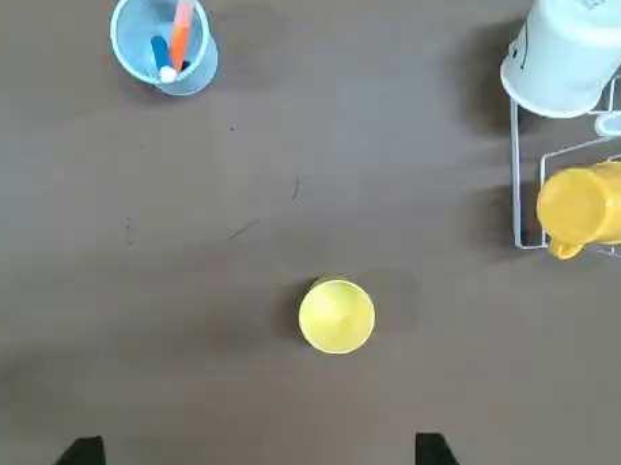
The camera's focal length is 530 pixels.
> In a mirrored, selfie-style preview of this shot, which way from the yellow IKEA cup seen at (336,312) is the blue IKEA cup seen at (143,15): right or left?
right
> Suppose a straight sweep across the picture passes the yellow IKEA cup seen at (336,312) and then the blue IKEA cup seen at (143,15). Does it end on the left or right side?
left
